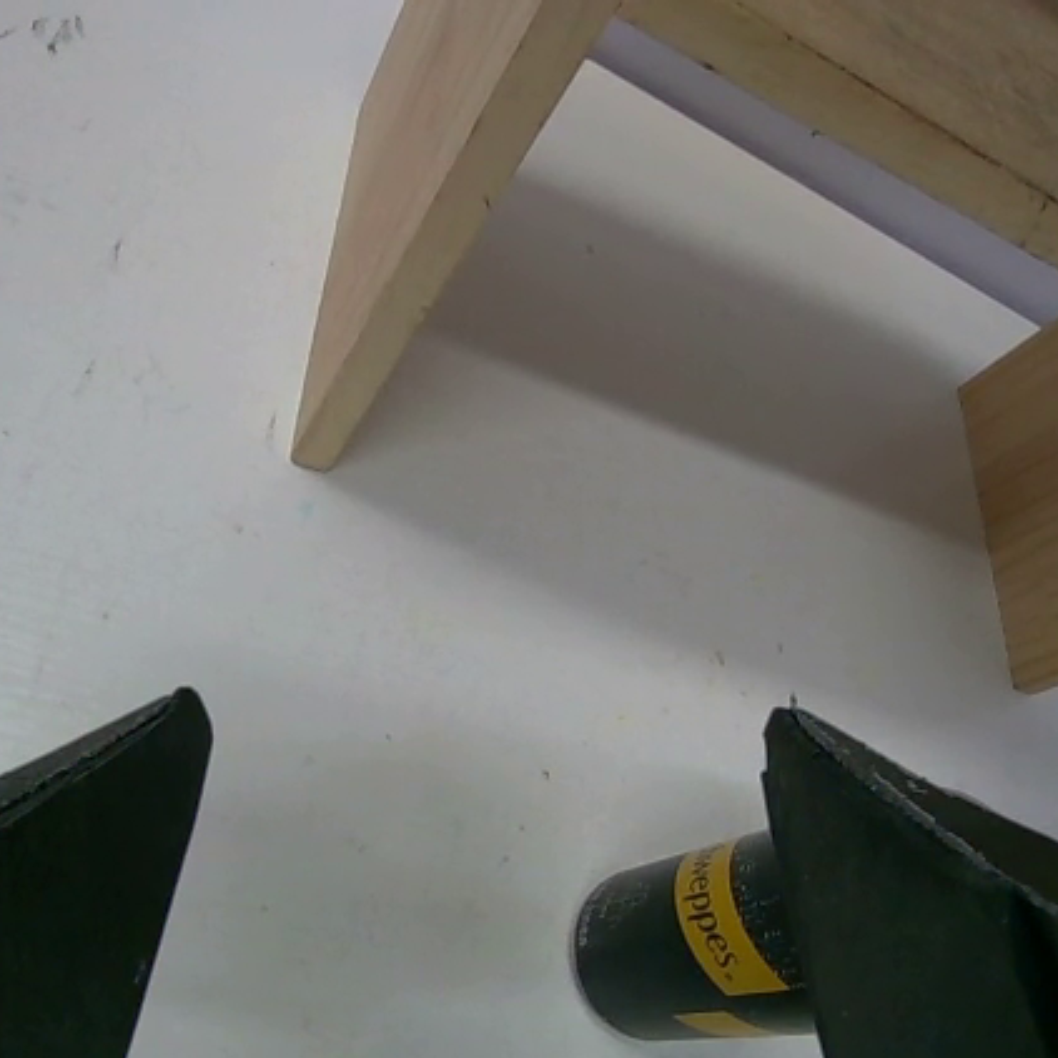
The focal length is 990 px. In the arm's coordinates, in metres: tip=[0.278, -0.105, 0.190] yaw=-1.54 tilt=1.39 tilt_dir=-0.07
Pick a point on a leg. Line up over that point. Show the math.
Leg: at (470, 76)
Where the gripper would land: (211, 909)
Gap right in the picture ≈ -0.001 m
Gap up in the picture ≈ 0.180 m
Picture right, in the arm's axes = (cos(yaw), sin(yaw)) = (cos(-1.54), sin(-1.54)) = (0.031, -1.000)
Picture up, in the arm's axes = (-sin(yaw), cos(yaw)) = (1.000, 0.031)
Move = gap right * picture right + gap up * picture up = -0.001 * (0.031, -1.000) + 0.180 * (1.000, 0.031) = (0.180, 0.007) m
New position = tip + move = (0.278, -0.105) + (0.180, 0.007) = (0.458, -0.098) m
Distance to move = sqrt(0.180^2 + 0.007^2) = 0.180 m
Lined up to begin with (within 0.02 m)? 0.180 >= 0.02, so no
